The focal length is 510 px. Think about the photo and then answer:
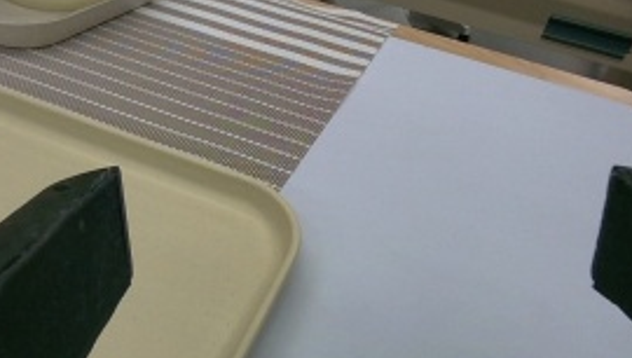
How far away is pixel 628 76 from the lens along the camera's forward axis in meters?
1.310

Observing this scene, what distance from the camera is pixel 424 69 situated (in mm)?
357

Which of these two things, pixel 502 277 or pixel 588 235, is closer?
pixel 502 277

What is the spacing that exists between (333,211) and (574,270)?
10.5cm

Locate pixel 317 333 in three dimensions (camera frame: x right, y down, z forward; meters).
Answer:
(0.000, 0.051, 0.171)

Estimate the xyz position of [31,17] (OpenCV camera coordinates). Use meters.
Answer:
(-0.178, -0.102, 0.313)

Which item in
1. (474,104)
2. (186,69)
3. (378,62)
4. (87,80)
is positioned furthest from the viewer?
(378,62)

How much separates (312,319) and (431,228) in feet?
0.248

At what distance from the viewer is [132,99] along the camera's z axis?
0.264 m

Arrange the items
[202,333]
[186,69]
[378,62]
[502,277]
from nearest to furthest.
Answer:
[202,333] → [502,277] → [186,69] → [378,62]

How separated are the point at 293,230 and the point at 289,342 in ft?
0.130

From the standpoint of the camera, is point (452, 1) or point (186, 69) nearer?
point (186, 69)

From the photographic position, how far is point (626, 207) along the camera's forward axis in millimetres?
89

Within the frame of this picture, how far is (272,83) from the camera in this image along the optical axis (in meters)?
0.304

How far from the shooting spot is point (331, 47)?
0.359 meters

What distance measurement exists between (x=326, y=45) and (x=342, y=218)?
7.15 inches

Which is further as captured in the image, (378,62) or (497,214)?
(378,62)

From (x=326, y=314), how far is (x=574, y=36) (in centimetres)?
136.2

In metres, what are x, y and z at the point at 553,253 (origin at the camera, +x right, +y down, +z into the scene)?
(0.104, 0.033, 0.223)

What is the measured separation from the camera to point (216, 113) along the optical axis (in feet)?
0.875

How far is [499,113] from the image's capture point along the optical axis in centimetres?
32.1

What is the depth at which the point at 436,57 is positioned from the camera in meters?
0.378

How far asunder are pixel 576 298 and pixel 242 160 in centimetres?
15.4
